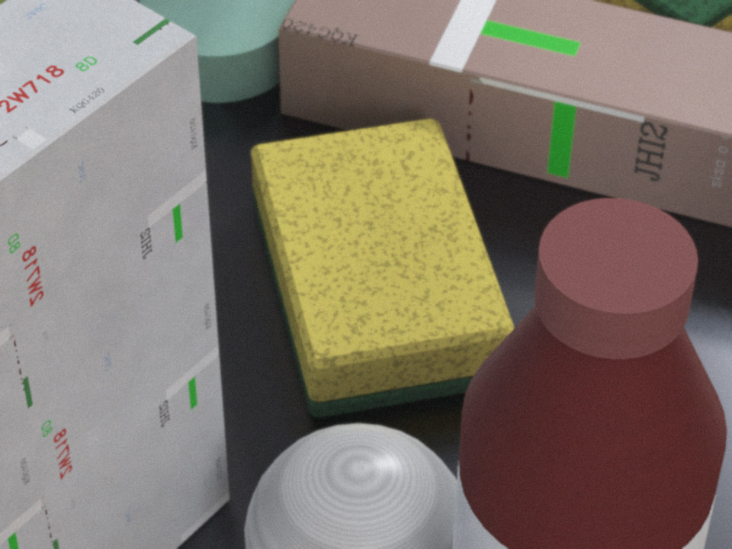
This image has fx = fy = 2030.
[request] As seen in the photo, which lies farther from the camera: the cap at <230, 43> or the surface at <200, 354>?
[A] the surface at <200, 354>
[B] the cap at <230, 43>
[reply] B
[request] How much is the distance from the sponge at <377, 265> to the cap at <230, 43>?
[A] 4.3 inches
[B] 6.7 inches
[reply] A
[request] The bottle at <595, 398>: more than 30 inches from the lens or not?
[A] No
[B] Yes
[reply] A
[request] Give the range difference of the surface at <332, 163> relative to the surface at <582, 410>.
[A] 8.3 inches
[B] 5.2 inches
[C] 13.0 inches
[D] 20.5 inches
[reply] A
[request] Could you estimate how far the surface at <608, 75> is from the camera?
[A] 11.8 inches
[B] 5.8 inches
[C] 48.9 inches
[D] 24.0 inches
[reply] D
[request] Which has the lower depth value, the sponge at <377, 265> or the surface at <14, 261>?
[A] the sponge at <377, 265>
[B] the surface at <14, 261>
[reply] B
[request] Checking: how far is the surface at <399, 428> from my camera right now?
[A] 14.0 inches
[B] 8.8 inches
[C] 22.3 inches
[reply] C
